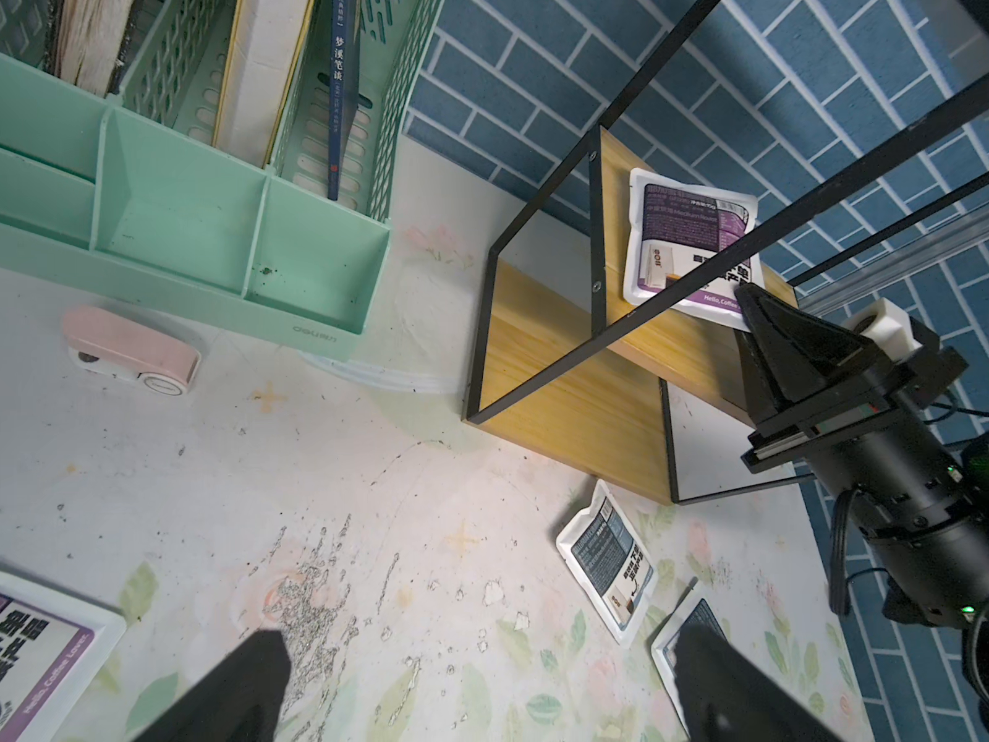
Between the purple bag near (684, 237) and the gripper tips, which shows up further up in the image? The purple bag near (684, 237) is further up in the image.
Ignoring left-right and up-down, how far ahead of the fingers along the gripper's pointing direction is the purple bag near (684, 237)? The purple bag near (684, 237): 0.252 meters.
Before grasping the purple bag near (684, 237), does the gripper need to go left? no
